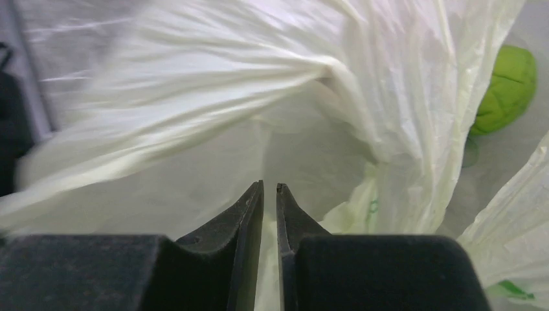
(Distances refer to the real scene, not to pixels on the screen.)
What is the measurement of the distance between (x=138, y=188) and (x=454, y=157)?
0.224 metres

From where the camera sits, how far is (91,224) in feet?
0.603

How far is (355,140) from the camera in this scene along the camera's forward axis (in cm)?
21.2

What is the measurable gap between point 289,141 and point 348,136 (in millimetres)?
46

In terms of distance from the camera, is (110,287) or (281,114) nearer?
(110,287)

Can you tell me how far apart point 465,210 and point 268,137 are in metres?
0.176

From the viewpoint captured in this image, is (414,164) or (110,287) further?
(414,164)

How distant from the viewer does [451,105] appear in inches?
7.87

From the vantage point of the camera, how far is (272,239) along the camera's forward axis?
19.2 centimetres

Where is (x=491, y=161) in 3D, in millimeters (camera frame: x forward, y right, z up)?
(240, 183, -6)

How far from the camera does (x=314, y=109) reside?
21.2 centimetres

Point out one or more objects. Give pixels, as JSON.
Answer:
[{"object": "green fruit", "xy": [511, 84]}]

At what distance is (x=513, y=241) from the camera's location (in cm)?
18.3

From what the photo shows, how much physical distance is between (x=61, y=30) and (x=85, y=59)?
46 mm

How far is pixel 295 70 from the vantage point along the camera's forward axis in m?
0.216

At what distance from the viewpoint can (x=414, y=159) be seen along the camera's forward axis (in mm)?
197

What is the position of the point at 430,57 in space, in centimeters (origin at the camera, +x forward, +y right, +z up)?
(20.9, 11.3, 7.2)

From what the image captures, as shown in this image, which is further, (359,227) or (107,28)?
(107,28)
